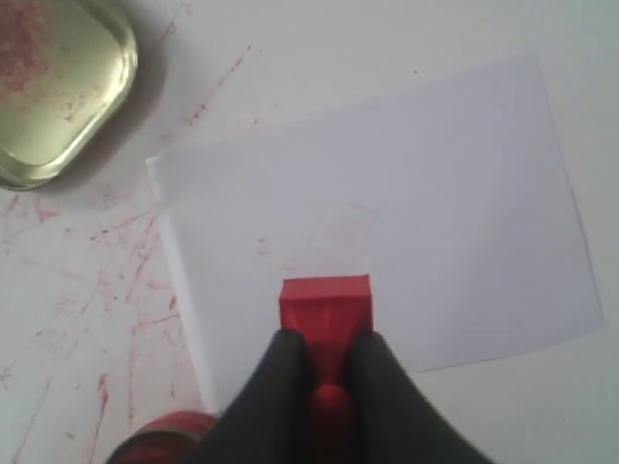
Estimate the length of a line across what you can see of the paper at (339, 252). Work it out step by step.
Physical size ≈ 15.7 cm
Edge pixels: (180, 294), (571, 192)
Apparent size = sqrt((571 - 180)^2 + (294 - 192)^2) = 404 px
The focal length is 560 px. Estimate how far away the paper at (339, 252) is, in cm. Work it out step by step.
Depth = focal length * physical size / apparent size = 560 * 15.7 / 404 = 21.8 cm
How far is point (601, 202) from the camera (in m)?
0.216
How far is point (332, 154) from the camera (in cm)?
22.5
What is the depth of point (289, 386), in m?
0.094
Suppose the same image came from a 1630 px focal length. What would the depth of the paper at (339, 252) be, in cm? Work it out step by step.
Depth = focal length * physical size / apparent size = 1630 * 15.7 / 404 = 63.3 cm
